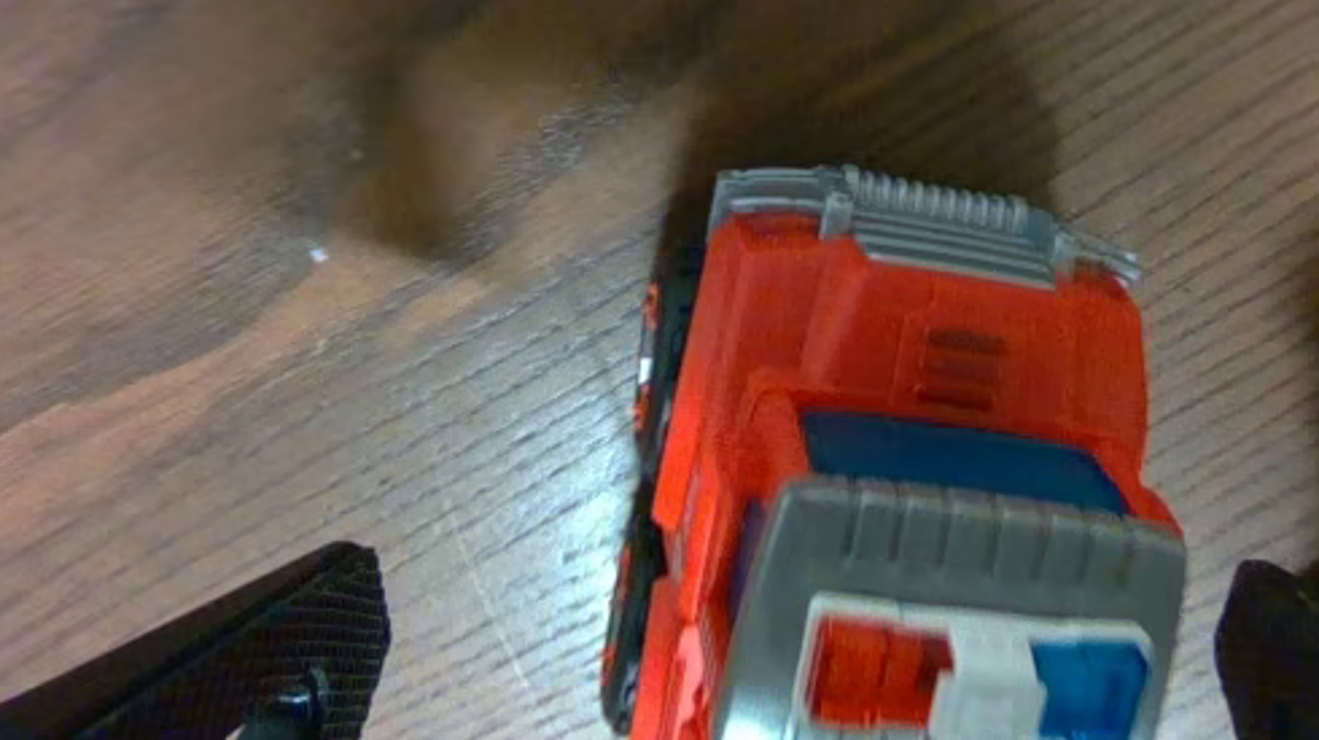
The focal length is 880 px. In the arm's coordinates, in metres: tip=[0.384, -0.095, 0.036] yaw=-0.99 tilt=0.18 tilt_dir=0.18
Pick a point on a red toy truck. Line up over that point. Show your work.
Red toy truck: at (900, 569)
Where the gripper would land: (787, 626)
Offset right in the image ≈ 0.008 m
Offset up in the image ≈ 0.018 m
Image right, in the arm's axes = (cos(yaw), sin(yaw)) = (cos(-0.99), sin(-0.99)) = (0.549, -0.836)
Image up, in the arm's axes = (-sin(yaw), cos(yaw)) = (0.836, 0.549)
Move = offset right × image right + offset up × image up = 0.008 × (0.549, -0.836) + 0.018 × (0.836, 0.549) = (0.019, 0.003) m
New position = tip + move = (0.384, -0.095) + (0.019, 0.003) = (0.403, -0.092) m
Distance to move = √(0.019² + 0.003²) = 0.019 m
Lined up before the move (within 0.02 m)? 0.019 < 0.02, so yes
